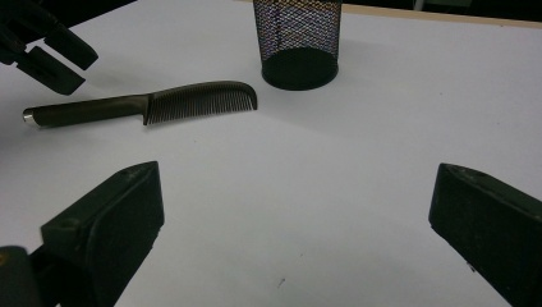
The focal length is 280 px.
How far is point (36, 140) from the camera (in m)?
0.261
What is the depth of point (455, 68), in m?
0.278
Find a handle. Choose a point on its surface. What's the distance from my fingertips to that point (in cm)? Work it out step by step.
Where the fingertips would meet: at (292, 169), depth ≈ 11.2 cm
Handle: at (67, 114), depth ≈ 26.1 cm
Ahead = object depth − fingertip depth = 26.1 − 11.2 = 14.9 cm
Right of the fingertips ≈ -20.2 cm
Down from the fingertips ≈ -4.3 cm
Straight-line distance = √(ahead² + right² + down²) = √(14.9² + (-20.2)² + (-4.3)²) = 25.5 cm
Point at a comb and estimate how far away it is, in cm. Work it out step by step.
Location: (210, 99)
Edges: (32, 124), (254, 92)
Apparent size = √((254 − 32)² + (124 − 92)²) = 224 px
Physical size ≈ 21.3 cm
Distance from the camera = focal length × physical size / apparent size = 280 × 21.3 / 224 = 26.6 cm
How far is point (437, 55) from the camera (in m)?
0.298
